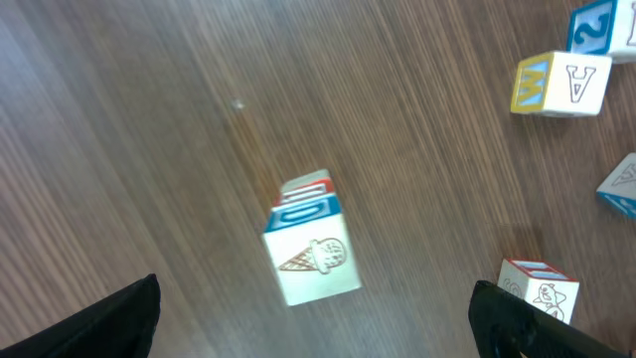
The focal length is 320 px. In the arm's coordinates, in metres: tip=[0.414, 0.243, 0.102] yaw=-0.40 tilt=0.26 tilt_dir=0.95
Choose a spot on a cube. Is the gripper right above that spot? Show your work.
Cube: pixel (531, 278)
Where the gripper would land: (311, 264)
Offset right in the picture ≈ 0.131 m
Offset up in the picture ≈ -0.039 m
Picture right, in the arm's axes = (cos(yaw), sin(yaw)) = (cos(-0.40), sin(-0.40)) = (0.921, -0.389)
Picture up, in the arm's axes = (-sin(yaw), cos(yaw)) = (0.389, 0.921)
Move = offset right · picture right + offset up · picture up = 0.131 · (0.921, -0.389) + (-0.039) · (0.389, 0.921) = (0.105, -0.087) m
Goal = tip + move = (0.414, 0.243) + (0.105, -0.087) = (0.519, 0.156) m
Length of the move = √(0.105² + (-0.087)²) = 0.136 m
Lined up (within 0.02 m)? 0.136 ≥ 0.02, so no
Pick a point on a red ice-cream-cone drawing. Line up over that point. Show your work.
Red ice-cream-cone drawing: pixel (323, 257)
Where the gripper would land: (311, 264)
Offset right in the picture ≈ 0.004 m
Offset up in the picture ≈ 0.003 m
Picture right, in the arm's axes = (cos(yaw), sin(yaw)) = (cos(-0.40), sin(-0.40)) = (0.921, -0.389)
Picture up, in the arm's axes = (-sin(yaw), cos(yaw)) = (0.389, 0.921)
Move = offset right · picture right + offset up · picture up = 0.004 · (0.921, -0.389) + 0.003 · (0.389, 0.921) = (0.005, 0.001) m
Goal = tip + move = (0.414, 0.243) + (0.005, 0.001) = (0.419, 0.244) m
Length of the move = √(0.005² + 0.001²) = 0.005 m
Lined up to begin with (within 0.02 m)? 0.005 < 0.02, so yes
